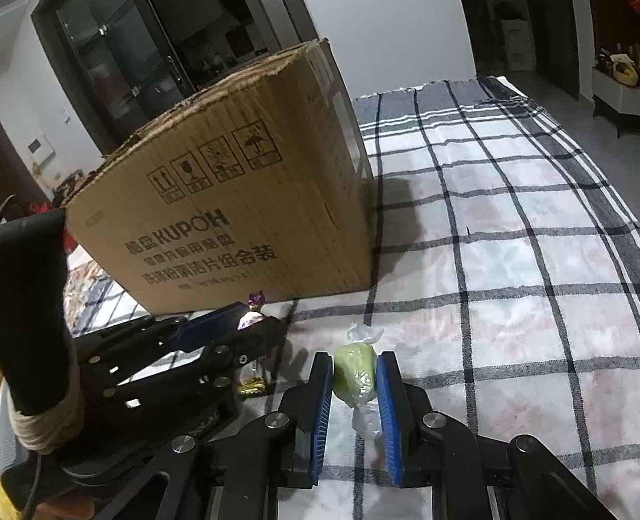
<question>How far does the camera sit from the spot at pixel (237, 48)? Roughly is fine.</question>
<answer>3.06 m from the camera.</answer>
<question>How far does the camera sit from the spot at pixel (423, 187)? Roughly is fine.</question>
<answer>0.27 m from the camera.</answer>
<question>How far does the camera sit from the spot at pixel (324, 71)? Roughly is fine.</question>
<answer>0.17 m from the camera.</answer>
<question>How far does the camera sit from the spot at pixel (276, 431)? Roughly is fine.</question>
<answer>0.07 m from the camera.</answer>
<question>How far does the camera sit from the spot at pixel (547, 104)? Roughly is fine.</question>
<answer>1.66 m from the camera.</answer>
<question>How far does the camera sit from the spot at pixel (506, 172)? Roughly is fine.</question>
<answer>0.24 m from the camera.</answer>
